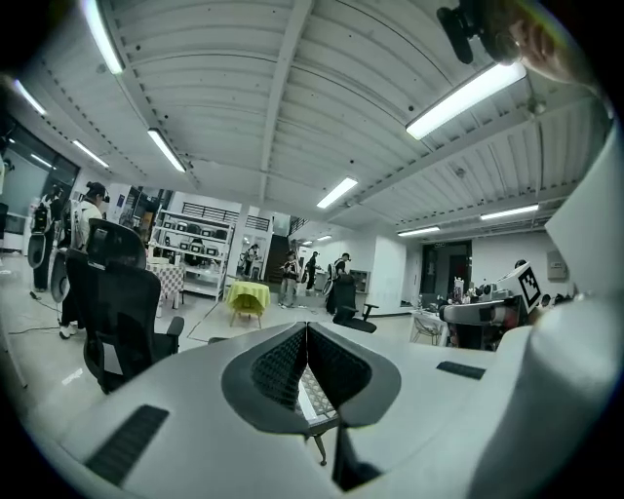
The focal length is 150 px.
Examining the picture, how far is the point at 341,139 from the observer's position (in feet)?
5.667

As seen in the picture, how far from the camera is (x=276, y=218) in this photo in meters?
5.355

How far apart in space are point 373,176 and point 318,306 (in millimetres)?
3706

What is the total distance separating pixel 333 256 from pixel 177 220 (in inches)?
206.89

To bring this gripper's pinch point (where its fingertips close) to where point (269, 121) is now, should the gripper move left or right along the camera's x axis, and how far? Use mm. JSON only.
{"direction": "left", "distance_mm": 457}

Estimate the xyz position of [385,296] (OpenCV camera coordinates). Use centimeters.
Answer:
(236.2, 147.0, 407.1)

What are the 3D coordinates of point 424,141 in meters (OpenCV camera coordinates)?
(1.495, -1.380, 1.339)

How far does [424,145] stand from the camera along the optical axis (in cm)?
140.1

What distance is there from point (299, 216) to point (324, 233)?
1.488 m

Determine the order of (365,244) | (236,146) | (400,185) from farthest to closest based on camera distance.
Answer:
(365,244) > (400,185) > (236,146)

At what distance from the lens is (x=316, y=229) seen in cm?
515.1

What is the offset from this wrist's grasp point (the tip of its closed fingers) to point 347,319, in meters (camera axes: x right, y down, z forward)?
(0.543, 0.937, 1.799)

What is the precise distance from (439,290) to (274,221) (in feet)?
22.316

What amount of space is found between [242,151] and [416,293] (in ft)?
21.824

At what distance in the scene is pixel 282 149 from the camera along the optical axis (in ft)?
6.828

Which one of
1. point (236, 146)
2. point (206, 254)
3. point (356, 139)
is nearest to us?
point (356, 139)

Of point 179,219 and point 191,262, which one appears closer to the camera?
point 179,219

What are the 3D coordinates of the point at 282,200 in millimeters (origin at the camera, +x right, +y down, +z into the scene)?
(-742, -1388, 4035)

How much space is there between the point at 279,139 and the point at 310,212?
2628 mm

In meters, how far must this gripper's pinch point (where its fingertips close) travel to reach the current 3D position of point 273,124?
2.055

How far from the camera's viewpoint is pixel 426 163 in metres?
1.550

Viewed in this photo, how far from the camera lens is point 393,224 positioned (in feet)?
13.964

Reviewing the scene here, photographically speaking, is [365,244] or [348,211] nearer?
[348,211]

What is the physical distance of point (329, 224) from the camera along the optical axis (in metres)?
4.894

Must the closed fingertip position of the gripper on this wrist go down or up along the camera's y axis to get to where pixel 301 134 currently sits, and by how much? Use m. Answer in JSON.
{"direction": "up", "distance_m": 1.646}

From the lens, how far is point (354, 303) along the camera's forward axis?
2256 millimetres

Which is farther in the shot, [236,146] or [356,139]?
[236,146]
